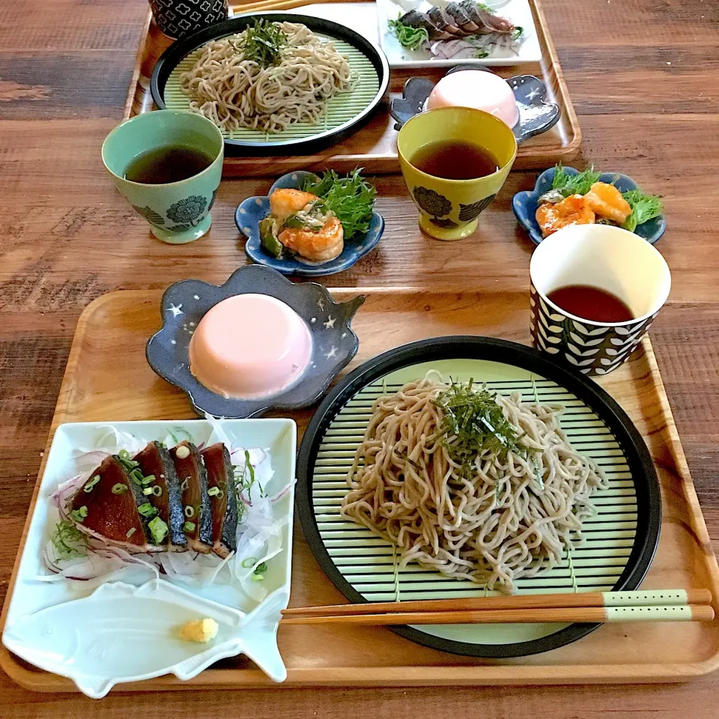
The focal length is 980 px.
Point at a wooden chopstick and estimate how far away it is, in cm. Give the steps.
Pixel: (516, 601)
Edges: (282, 610), (711, 595)
Apparent span = sqrt((711 - 282)^2 + (610 - 595)^2) = 429 px
Physical span ≈ 22.0 cm
Distance = focal length * physical span / apparent span = 980 * 22.0 / 429 = 50.3 cm
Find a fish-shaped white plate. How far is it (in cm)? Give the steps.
Pixel: (142, 635)
Edges: (3, 639), (275, 630)
Apparent span = sqrt((275 - 3)^2 + (639 - 630)^2) = 272 px
Physical span ≈ 14.0 cm
Distance = focal length * physical span / apparent span = 980 * 14.0 / 272 = 50.4 cm
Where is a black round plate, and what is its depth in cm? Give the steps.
Pixel: (527, 363)
Edges: (314, 414), (659, 525)
Apparent span = sqrt((659 - 314)^2 + (525 - 414)^2) = 362 px
Physical span ≈ 21.4 cm
Distance = focal length * physical span / apparent span = 980 * 21.4 / 362 = 57.9 cm
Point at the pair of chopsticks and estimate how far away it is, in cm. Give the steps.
Pixel: (518, 610)
Edges: (284, 616), (710, 601)
Apparent span = sqrt((710 - 284)^2 + (616 - 601)^2) = 426 px
Physical span ≈ 21.7 cm
Distance = focal length * physical span / apparent span = 980 * 21.7 / 426 = 49.9 cm
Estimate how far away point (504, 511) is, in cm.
54.5
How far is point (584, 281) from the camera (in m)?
0.626
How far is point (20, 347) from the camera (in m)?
0.668
